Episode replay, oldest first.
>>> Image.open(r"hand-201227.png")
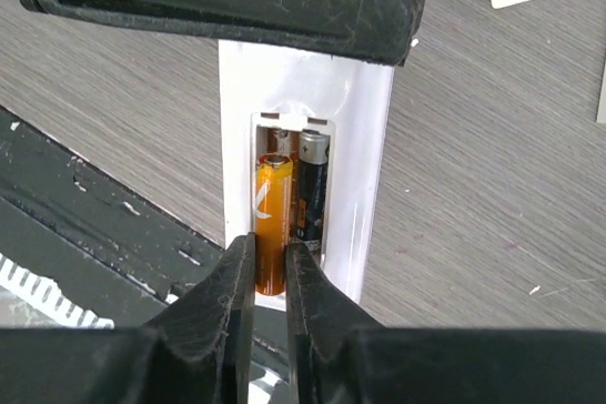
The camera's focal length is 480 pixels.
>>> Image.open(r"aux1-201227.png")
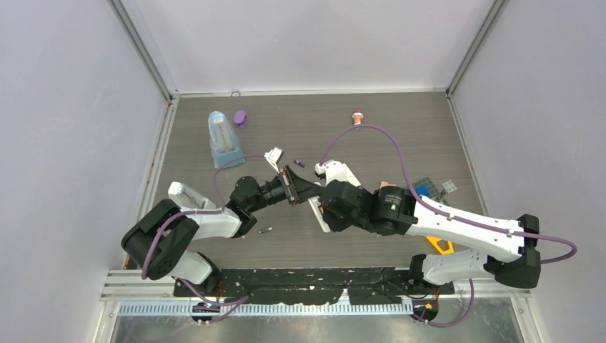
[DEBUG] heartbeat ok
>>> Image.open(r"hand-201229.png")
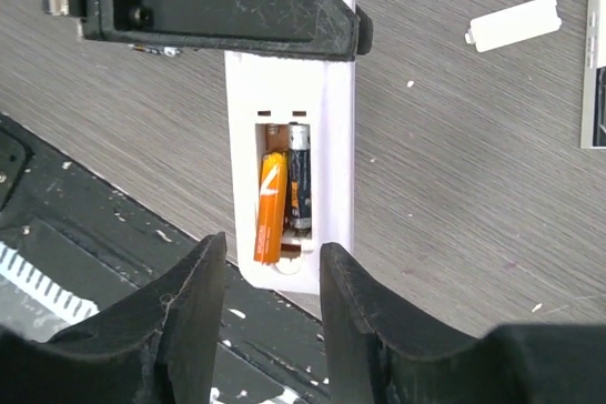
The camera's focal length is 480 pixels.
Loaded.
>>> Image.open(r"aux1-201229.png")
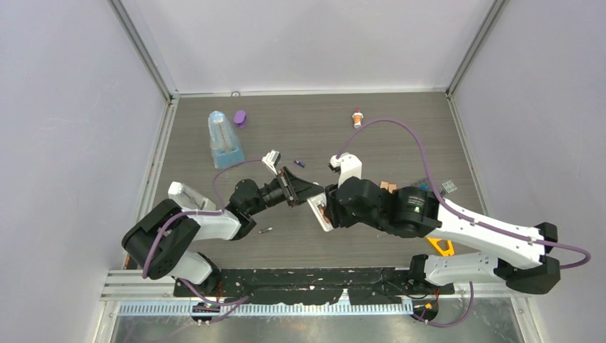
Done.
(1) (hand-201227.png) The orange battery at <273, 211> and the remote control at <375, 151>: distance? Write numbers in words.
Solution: three centimetres
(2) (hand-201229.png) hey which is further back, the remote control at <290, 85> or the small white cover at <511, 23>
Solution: the small white cover
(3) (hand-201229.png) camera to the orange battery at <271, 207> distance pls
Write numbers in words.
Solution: nineteen centimetres
